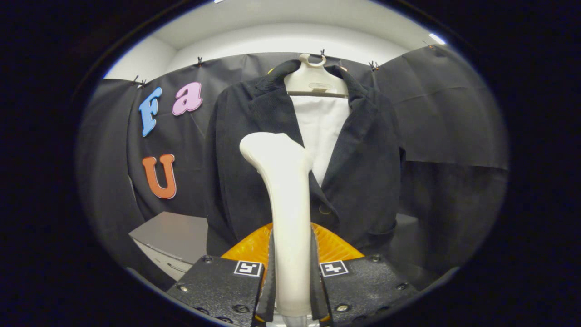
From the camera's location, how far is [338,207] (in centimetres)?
23.6

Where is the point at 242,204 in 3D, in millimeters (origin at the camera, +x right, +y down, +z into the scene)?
(-82, 70, 215)

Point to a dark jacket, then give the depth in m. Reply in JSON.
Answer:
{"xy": [363, 177], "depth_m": 0.248}

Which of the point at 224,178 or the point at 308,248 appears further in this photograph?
the point at 224,178

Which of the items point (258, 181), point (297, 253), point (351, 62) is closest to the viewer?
point (297, 253)

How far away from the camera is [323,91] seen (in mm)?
258

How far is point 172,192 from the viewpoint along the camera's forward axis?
0.585 m

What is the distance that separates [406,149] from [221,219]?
2.924ft

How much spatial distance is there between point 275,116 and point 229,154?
0.100 m

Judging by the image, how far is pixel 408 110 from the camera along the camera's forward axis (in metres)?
0.572

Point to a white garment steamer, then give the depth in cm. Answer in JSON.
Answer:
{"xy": [283, 181], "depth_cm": 11.9}

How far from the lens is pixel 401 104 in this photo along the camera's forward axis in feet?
2.040

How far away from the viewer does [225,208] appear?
24.2 centimetres

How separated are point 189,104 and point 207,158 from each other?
60.8cm

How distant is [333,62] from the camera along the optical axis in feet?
2.360

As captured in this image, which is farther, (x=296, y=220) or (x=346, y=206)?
(x=346, y=206)

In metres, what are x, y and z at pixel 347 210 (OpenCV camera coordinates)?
(0.096, 0.093, 0.240)

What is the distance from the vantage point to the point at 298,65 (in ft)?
0.872

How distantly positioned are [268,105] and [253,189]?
154 millimetres

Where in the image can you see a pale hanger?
(315,81)
